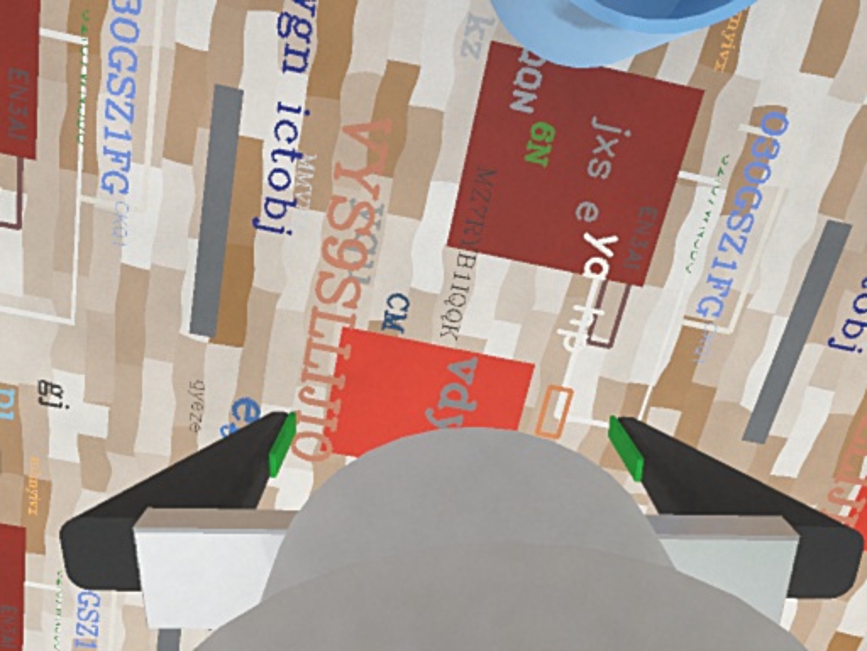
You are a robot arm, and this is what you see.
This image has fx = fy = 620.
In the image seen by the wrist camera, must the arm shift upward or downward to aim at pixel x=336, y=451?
down
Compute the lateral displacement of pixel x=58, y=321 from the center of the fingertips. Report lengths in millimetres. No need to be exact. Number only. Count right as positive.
-152
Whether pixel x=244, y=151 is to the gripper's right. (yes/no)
No
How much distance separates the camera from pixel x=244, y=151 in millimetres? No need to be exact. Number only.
228
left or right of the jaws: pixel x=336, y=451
left
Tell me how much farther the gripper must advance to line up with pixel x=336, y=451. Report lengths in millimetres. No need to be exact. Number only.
103
